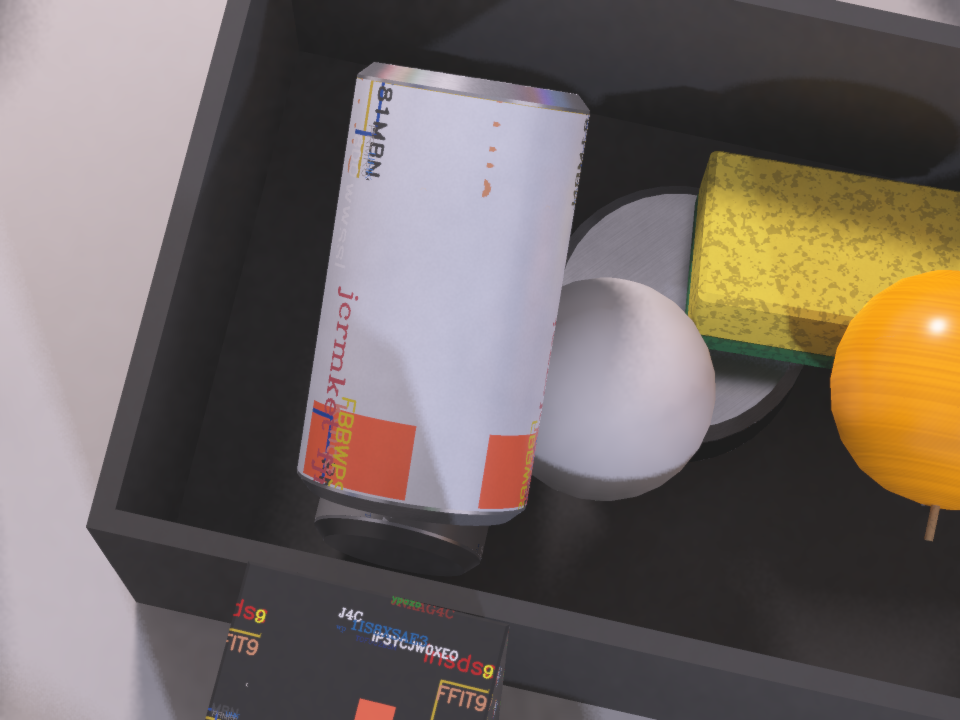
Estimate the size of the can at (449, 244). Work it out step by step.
Real size ≈ 12.1 cm
Endpoints: (405, 518), (476, 78)
Size in pixels = sqrt((476 - 405)^2 + (518 - 78)^2) = 446 px
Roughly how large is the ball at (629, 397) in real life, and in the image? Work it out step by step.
Real size ≈ 6.4 cm
Endpoints: (613, 500), (647, 286)
Size in pixels = sqrt((647 - 613)^2 + (500 - 286)^2) = 217 px
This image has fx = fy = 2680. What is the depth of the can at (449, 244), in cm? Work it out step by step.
Depth = focal length * real size / size in pixels = 2680 * 12.1 / 446 = 72.7 cm
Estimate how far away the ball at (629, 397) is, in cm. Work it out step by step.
Depth = focal length * real size / size in pixels = 2680 * 6.4 / 217 = 79.0 cm
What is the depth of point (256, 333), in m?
0.878
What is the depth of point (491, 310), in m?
0.731
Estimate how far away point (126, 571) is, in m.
0.801
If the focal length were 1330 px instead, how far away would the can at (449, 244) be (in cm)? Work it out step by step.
Depth = focal length * real size / size in pixels = 1330 * 12.1 / 446 = 36.1 cm
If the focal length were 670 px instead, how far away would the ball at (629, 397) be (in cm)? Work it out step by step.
Depth = focal length * real size / size in pixels = 670 * 6.4 / 217 = 19.8 cm
